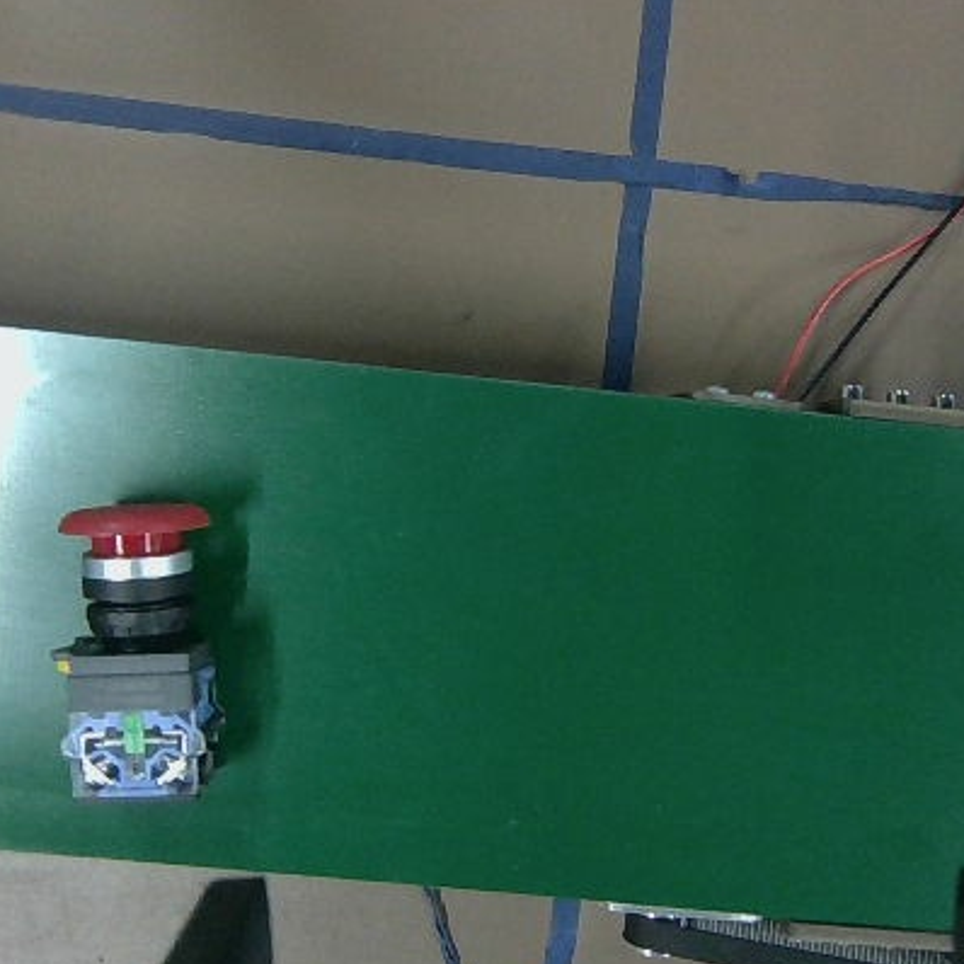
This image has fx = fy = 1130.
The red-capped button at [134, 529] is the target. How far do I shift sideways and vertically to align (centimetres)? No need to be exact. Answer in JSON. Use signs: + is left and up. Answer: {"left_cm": 12, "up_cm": 3}
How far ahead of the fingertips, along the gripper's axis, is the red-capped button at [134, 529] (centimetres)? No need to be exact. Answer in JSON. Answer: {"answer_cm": 15}
